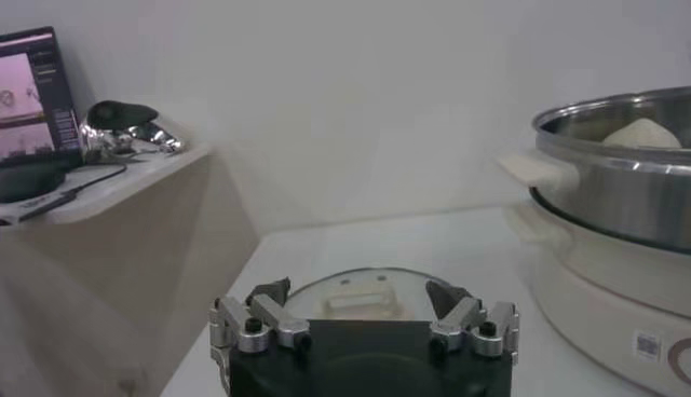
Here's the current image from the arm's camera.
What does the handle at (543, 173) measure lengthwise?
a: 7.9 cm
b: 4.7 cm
a

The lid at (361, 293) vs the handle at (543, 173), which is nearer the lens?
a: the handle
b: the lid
a

